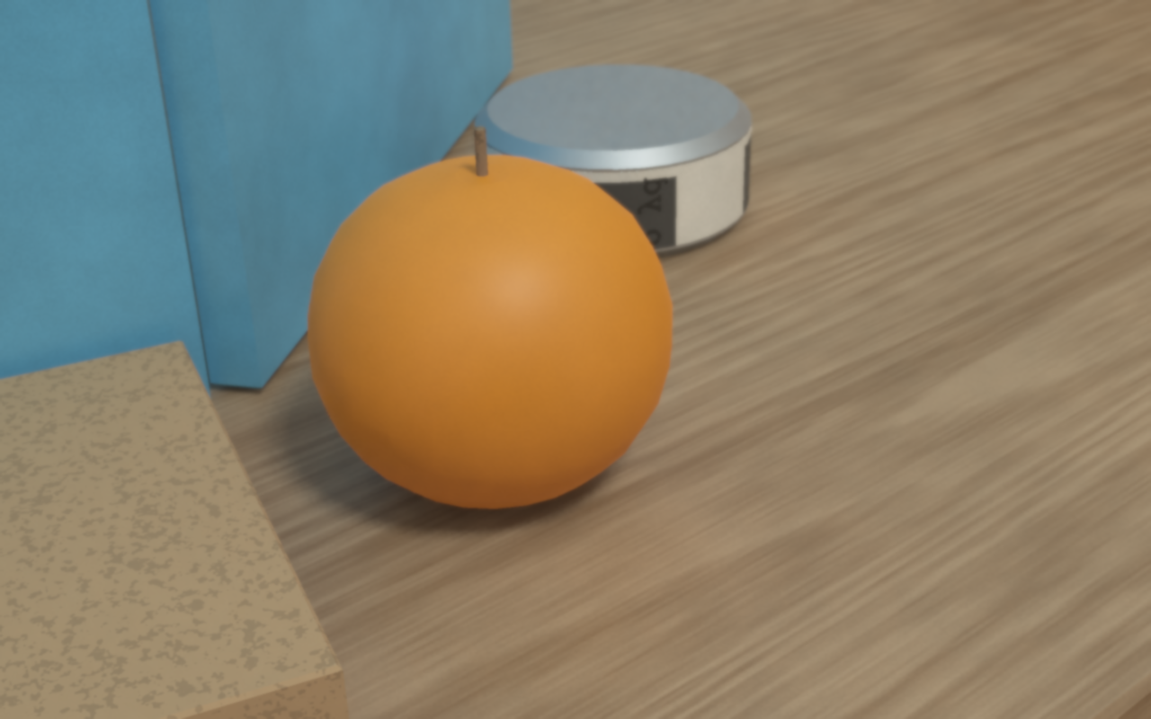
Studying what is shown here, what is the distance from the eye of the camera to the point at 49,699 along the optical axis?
262 mm

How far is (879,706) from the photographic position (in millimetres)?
287

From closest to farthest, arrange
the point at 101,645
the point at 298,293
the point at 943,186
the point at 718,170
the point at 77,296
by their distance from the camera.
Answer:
the point at 101,645, the point at 77,296, the point at 298,293, the point at 718,170, the point at 943,186

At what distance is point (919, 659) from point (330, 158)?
215 mm

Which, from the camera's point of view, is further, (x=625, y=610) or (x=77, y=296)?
(x=77, y=296)

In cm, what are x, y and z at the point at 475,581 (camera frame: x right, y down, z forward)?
(-2.1, 4.7, 32.3)

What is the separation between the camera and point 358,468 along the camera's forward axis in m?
0.363

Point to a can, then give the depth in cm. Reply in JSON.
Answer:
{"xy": [636, 143], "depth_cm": 44.5}

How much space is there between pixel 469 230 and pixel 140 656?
0.103 m

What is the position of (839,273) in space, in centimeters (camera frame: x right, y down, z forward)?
(7.6, -2.5, 44.7)

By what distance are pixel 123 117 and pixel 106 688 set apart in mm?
143

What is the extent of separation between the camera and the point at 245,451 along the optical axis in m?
0.370

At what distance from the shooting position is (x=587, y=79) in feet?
1.624

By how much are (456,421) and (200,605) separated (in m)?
0.061

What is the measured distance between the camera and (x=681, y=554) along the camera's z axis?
0.330 meters

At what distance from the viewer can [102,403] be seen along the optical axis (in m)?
0.349

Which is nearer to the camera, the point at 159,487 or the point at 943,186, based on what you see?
the point at 159,487

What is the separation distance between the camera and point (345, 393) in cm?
31.8
